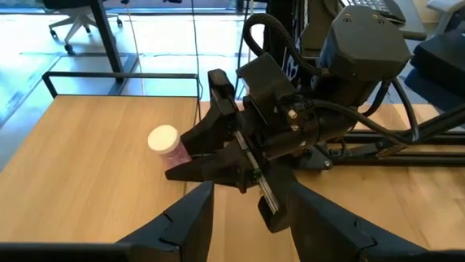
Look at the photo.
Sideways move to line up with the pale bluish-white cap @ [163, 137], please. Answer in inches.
left: 2.6
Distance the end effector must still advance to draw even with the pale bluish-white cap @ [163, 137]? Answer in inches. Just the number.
4.8
